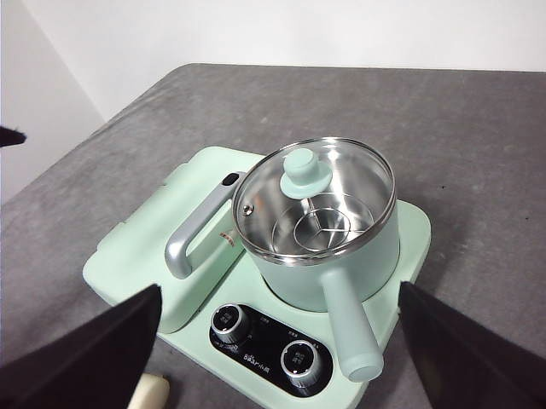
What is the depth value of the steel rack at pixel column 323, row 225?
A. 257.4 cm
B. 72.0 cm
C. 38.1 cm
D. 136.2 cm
C.
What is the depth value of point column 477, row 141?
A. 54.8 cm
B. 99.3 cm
A.
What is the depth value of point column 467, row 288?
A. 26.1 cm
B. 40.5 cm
B.
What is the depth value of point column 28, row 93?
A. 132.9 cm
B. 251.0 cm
A.
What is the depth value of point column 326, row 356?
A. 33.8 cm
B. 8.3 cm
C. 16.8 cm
A.
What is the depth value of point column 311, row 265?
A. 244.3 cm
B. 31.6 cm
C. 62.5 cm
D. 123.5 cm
B.
